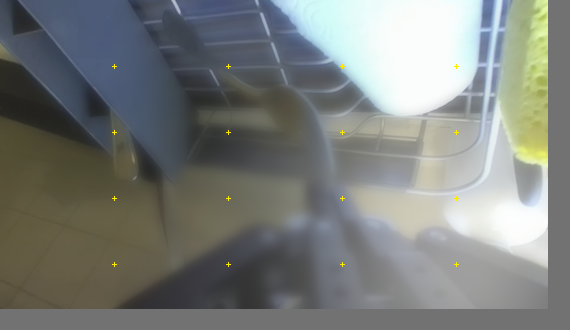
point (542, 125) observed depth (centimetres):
15
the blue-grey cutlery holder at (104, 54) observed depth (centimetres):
34
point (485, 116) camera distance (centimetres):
29
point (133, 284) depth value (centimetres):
51
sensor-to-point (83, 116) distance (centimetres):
37
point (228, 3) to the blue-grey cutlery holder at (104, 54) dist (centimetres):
12
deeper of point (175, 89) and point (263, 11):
point (175, 89)
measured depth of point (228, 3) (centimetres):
35
